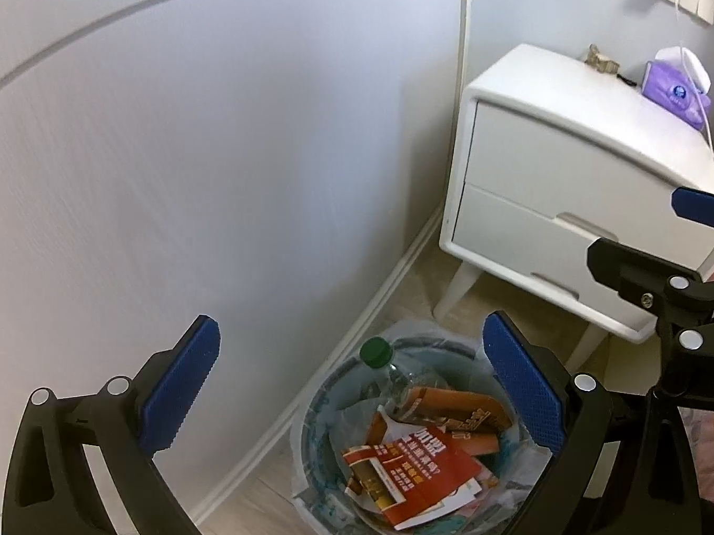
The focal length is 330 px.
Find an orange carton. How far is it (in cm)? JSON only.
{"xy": [459, 410], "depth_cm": 29.0}
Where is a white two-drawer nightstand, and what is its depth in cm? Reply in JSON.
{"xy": [580, 179], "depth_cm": 28.3}
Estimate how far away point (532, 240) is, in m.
0.37
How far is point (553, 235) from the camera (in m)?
0.34
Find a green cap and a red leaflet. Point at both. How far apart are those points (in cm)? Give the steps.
Green cap: pixel (375, 352), depth ≈ 30.0 cm
Red leaflet: pixel (414, 473), depth ≈ 25.0 cm
Gap across the image ≈ 12.7 cm
Depth gap = 30.0 − 25.0 = 5.0 cm
Straight-line distance = √(gap across the image² + depth gap²) = √(12.7² + 5.0²) = 13.6 cm
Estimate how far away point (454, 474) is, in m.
0.25
